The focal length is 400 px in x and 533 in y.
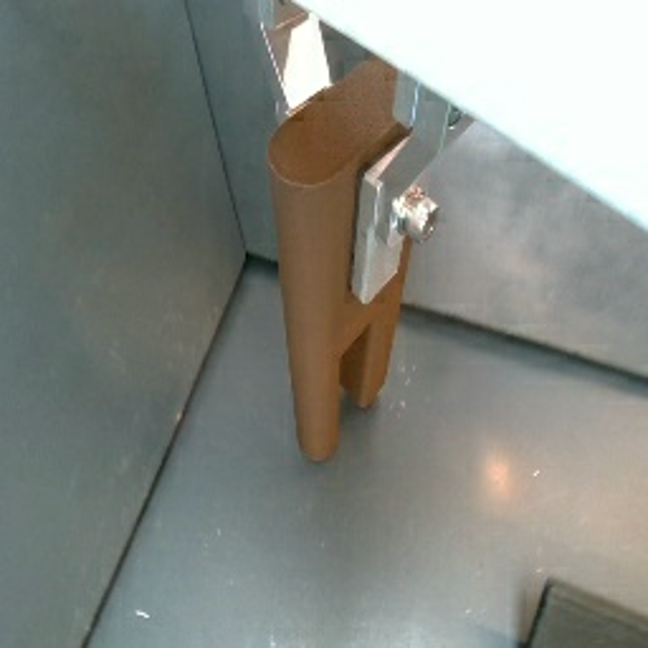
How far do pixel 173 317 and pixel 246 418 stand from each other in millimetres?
67

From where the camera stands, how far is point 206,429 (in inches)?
9.84

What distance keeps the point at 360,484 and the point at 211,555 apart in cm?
8.9

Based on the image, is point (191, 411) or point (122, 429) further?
point (191, 411)

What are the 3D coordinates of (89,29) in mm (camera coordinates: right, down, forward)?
(-136, -134, 235)

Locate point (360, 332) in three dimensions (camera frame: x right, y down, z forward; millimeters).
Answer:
(22, 2, 196)

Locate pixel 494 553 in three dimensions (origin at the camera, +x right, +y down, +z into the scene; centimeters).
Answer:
(9.8, 9.4, 21.7)

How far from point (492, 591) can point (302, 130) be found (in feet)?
0.650

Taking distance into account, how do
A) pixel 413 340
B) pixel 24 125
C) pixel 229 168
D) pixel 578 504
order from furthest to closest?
pixel 229 168
pixel 413 340
pixel 578 504
pixel 24 125

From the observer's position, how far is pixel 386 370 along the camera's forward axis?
0.249 meters

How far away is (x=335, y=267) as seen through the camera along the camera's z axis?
14.8 cm

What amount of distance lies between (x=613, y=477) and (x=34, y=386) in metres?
0.321

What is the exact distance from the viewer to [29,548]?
183mm

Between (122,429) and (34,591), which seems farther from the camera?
(122,429)

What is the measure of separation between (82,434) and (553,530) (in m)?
0.259

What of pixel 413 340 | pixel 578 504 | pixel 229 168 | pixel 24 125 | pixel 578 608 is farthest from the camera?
pixel 229 168

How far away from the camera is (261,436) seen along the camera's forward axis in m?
0.247

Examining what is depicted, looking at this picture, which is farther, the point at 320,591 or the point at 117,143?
the point at 117,143

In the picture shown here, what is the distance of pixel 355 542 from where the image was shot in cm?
22.0

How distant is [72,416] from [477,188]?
0.850 ft

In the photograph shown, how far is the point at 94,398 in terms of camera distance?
0.211m

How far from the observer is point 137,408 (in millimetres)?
227

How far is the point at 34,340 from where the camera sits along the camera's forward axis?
19.5 cm
